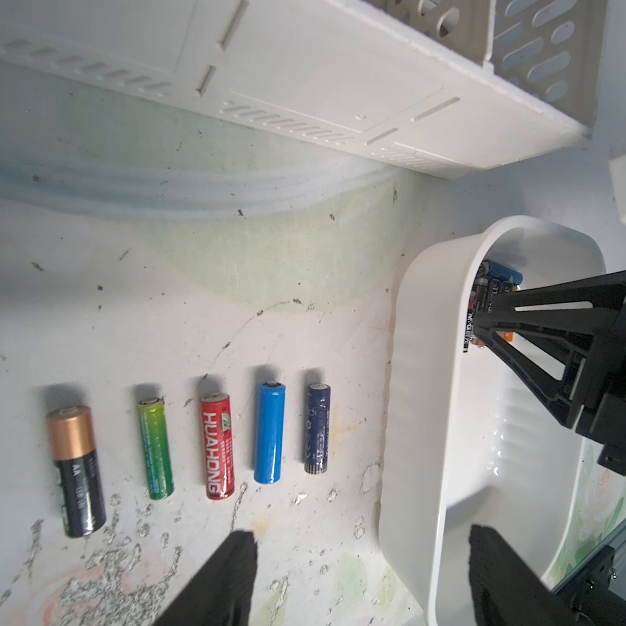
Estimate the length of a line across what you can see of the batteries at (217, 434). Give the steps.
True size ≈ 5.0 cm
Edge pixels: (214, 393), (222, 500)
Size in pixels = √((222 - 214)² + (500 - 393)²) = 107 px
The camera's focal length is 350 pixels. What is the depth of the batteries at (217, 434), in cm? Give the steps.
Distance = focal length × true size / size in pixels = 350 × 5.0 / 107 = 16.4 cm
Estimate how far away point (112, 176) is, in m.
0.138
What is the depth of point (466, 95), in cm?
13.0
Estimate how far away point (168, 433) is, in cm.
16.5
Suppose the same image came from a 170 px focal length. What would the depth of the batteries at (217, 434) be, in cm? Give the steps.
Distance = focal length × true size / size in pixels = 170 × 5.0 / 107 = 7.9 cm
